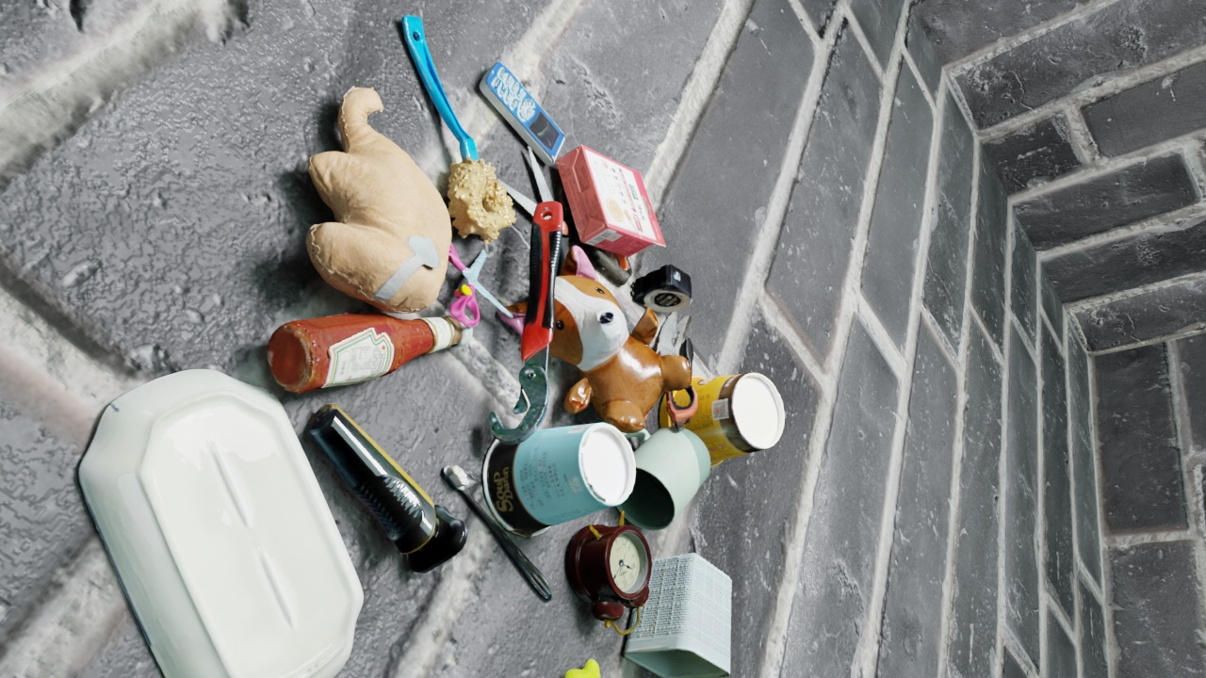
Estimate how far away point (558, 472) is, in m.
0.78
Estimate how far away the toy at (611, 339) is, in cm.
93.1
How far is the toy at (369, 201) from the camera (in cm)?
77.6
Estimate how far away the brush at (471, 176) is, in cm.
90.1
